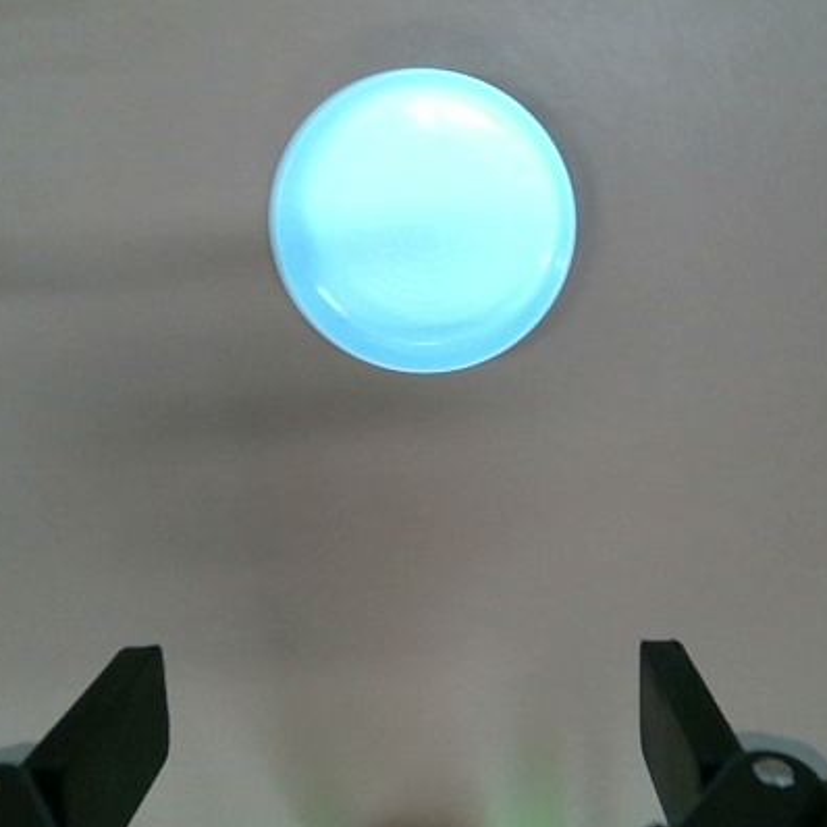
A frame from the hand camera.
Along the tool's pointing axis, how far past the tip is the plate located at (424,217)?
A) 36 cm
B) 23 cm
Answer: A
Need the vertical delta between the gripper's pointing axis and the plate in tool coordinates.
A) down: 11 cm
B) up: 11 cm
Answer: B
